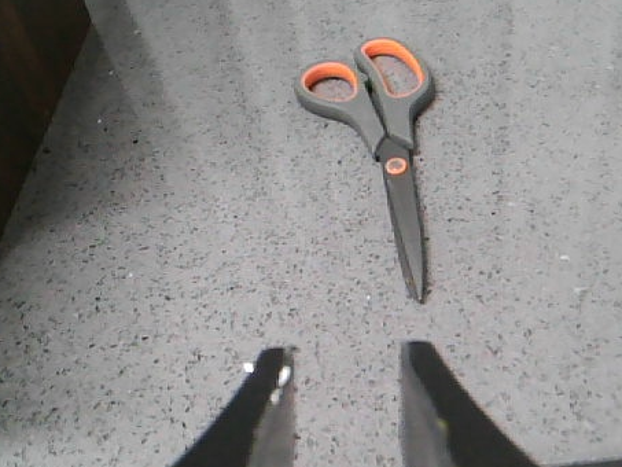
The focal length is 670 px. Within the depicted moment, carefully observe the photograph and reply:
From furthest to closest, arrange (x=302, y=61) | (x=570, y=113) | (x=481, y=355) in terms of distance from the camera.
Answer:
1. (x=302, y=61)
2. (x=570, y=113)
3. (x=481, y=355)

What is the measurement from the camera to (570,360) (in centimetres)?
26.1

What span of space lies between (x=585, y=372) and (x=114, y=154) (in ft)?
0.921

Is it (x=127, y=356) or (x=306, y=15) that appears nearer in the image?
(x=127, y=356)

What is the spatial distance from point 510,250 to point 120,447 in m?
0.184

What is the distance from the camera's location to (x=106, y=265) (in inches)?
13.36

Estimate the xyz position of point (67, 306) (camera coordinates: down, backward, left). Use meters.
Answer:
(0.034, -0.325, 0.114)

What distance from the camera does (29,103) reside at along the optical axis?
0.408 meters

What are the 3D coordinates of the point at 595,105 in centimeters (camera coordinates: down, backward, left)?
(-7.0, -35.9, -15.5)

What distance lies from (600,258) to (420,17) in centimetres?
23.2

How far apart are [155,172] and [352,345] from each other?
0.166 meters

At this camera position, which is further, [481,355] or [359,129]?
[359,129]

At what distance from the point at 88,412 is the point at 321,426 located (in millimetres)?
97

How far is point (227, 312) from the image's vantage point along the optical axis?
307 mm

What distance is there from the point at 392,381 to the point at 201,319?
0.092 metres

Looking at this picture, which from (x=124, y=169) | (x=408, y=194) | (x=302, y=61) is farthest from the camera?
(x=302, y=61)

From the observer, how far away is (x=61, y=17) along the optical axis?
0.466m

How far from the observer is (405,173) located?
1.107 ft

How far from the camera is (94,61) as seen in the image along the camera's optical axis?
0.478 metres

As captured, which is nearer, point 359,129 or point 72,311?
point 72,311

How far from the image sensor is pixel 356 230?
32.7 cm

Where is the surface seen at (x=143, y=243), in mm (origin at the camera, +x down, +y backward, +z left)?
(5, -346, 84)

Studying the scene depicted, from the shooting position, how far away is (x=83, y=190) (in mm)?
382
